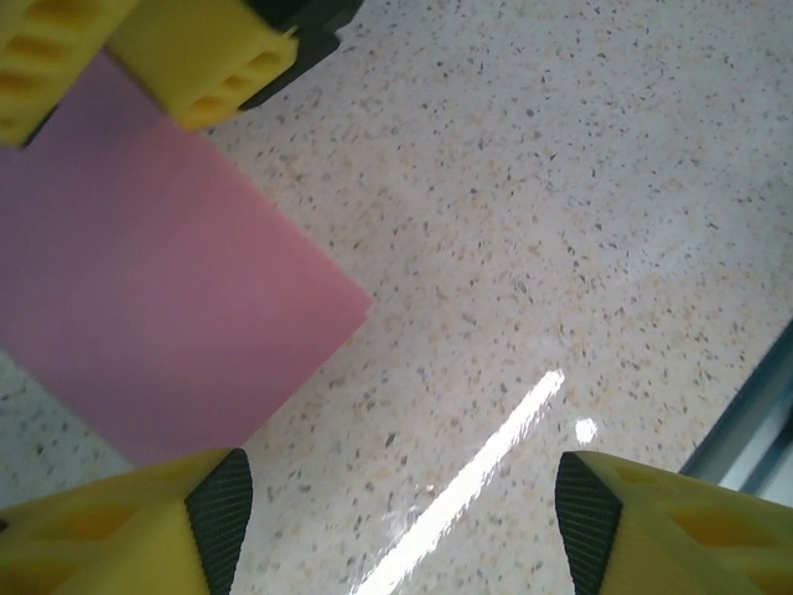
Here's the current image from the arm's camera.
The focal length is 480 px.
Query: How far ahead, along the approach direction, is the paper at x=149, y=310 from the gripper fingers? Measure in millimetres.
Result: 75 millimeters more.
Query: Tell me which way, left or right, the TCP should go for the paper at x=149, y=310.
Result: Hmm, left.
